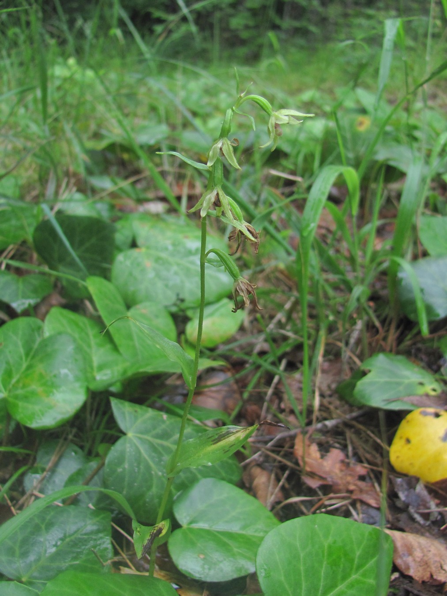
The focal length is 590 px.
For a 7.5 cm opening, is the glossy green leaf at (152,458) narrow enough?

Yes.

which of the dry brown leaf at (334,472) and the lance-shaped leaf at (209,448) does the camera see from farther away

The dry brown leaf.

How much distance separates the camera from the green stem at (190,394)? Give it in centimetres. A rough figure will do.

28 cm.

